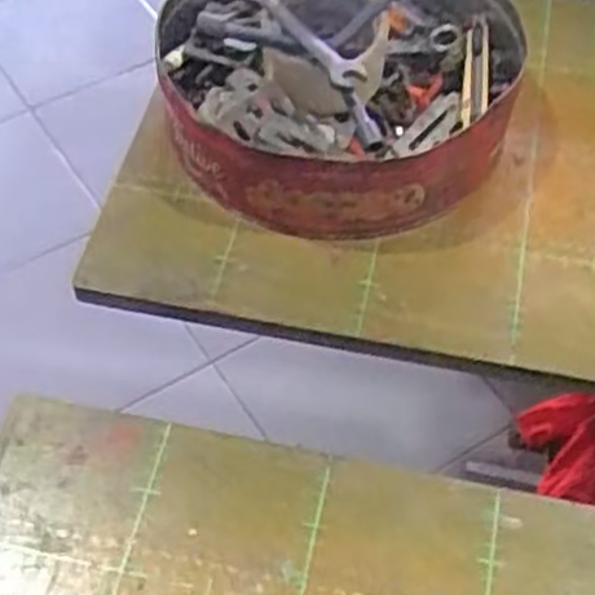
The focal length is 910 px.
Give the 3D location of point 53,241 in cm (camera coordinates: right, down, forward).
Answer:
(-47.1, -10.8, 177.0)

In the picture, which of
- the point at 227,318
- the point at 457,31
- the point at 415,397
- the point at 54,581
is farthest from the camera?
the point at 415,397

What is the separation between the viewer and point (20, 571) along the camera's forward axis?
50.4cm

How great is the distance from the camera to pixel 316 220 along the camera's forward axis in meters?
0.634

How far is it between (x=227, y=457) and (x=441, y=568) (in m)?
0.143

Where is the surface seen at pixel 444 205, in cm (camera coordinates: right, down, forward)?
(10.4, -6.5, 65.6)

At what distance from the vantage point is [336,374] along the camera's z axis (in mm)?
1568

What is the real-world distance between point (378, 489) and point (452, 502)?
0.044 metres

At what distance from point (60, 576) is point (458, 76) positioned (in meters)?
0.457

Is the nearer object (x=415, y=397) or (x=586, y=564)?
(x=586, y=564)

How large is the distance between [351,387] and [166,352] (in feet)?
1.147

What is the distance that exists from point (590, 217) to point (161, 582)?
39.7 centimetres

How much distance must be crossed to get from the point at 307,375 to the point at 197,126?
1008 millimetres

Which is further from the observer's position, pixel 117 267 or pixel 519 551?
pixel 117 267

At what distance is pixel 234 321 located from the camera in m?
0.609

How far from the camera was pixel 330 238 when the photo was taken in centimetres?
64.8

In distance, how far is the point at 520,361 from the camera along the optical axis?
0.593m

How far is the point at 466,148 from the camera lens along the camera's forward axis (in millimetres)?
625

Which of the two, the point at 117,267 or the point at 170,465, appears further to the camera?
the point at 117,267

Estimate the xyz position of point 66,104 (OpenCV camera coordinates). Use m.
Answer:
(-0.524, -0.436, 2.103)

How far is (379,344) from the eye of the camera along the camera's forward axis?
605mm

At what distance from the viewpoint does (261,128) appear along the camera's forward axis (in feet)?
2.041

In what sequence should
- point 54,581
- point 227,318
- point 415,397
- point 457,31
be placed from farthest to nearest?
point 415,397, point 457,31, point 227,318, point 54,581
